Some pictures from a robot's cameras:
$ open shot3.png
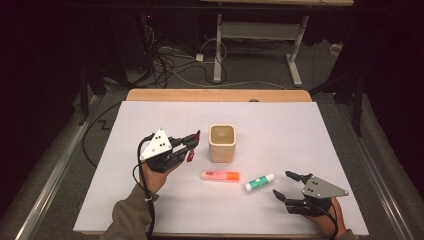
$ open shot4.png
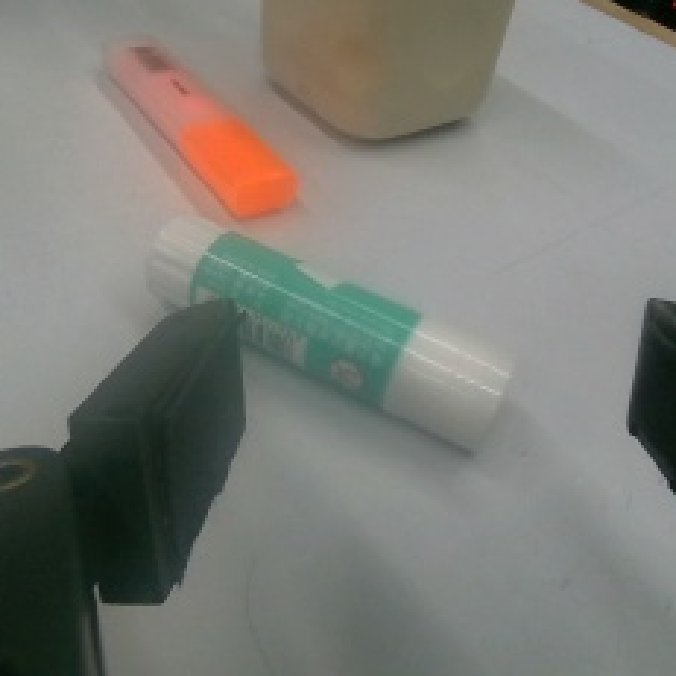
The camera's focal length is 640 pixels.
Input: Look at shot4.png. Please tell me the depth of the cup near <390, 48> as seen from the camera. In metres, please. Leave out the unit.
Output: 0.225
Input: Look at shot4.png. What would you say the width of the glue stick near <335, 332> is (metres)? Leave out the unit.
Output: 0.024
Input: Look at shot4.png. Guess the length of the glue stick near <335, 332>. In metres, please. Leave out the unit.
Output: 0.095
